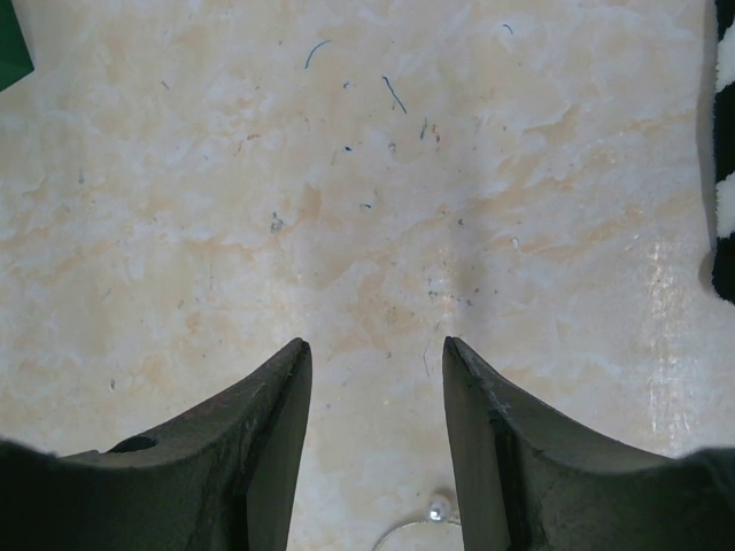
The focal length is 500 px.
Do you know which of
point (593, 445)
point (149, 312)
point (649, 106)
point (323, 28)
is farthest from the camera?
point (149, 312)

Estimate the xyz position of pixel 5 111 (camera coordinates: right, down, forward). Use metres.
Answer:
(-0.261, -0.118, 0.367)

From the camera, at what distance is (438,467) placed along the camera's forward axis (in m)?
0.276

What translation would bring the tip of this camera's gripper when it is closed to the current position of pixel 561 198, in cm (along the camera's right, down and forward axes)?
(9.4, -6.0, 9.6)

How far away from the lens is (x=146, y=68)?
0.323 meters

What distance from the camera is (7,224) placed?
37.4 centimetres

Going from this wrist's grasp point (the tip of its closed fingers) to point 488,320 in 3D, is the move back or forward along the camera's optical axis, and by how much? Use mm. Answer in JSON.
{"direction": "forward", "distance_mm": 112}

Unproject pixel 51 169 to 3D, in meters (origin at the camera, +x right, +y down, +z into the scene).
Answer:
(-0.222, -0.075, 0.356)

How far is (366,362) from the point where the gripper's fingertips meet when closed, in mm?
140

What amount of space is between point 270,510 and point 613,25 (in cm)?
25.3

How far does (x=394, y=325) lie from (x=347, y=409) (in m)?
0.059

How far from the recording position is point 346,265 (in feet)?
0.939

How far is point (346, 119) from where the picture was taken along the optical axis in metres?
0.280

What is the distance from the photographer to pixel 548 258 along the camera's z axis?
248 mm

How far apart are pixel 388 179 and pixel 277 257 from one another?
82mm

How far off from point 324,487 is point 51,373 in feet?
0.735

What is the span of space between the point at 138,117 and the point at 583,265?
28.7 cm

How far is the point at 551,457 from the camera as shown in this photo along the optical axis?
0.064 metres

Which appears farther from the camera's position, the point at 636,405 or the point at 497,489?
the point at 636,405

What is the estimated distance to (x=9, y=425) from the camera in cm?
38.9

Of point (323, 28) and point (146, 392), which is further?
point (146, 392)

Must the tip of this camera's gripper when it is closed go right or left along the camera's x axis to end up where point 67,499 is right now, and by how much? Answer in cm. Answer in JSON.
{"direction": "left", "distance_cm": 2.7}

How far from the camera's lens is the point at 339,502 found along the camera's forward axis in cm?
29.8

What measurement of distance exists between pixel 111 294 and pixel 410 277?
0.211m

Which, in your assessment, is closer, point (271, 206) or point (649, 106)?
point (649, 106)

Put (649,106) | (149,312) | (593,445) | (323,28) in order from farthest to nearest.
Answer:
(149,312), (323,28), (649,106), (593,445)

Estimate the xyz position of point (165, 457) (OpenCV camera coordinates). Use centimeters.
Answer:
(-2.6, 2.3, 6.4)
